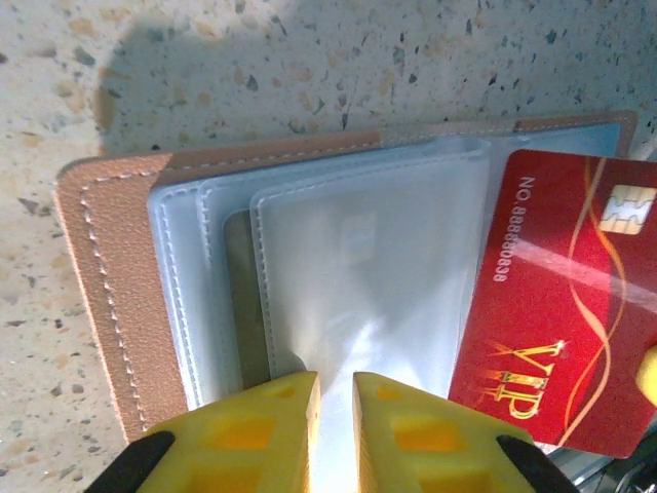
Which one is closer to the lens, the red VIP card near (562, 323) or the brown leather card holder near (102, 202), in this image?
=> the brown leather card holder
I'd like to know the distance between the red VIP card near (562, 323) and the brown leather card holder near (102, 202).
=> around 10.7 cm
